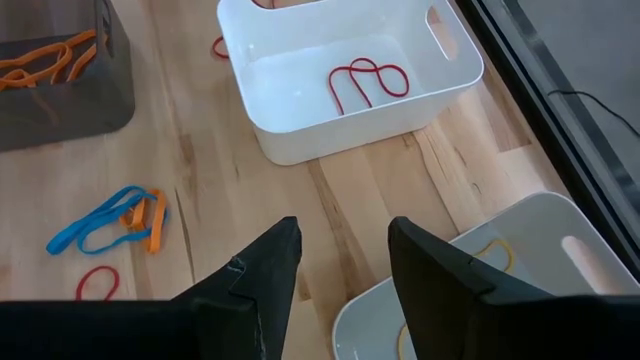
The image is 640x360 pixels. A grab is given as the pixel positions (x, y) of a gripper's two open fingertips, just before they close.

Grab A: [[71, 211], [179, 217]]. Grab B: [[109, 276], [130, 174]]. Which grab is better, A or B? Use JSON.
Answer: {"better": "A", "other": "slips"}

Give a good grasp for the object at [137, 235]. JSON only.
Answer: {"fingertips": [[67, 219], [173, 226]]}

